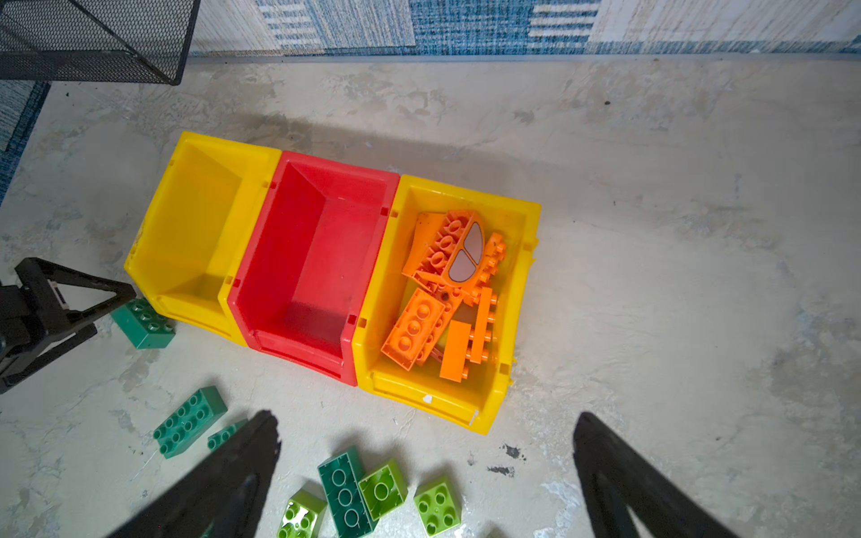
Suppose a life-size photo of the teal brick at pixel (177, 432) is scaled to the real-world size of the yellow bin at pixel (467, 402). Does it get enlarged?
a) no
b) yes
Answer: b
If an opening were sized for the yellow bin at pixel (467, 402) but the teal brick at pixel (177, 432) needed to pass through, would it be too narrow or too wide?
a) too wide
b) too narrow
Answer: a
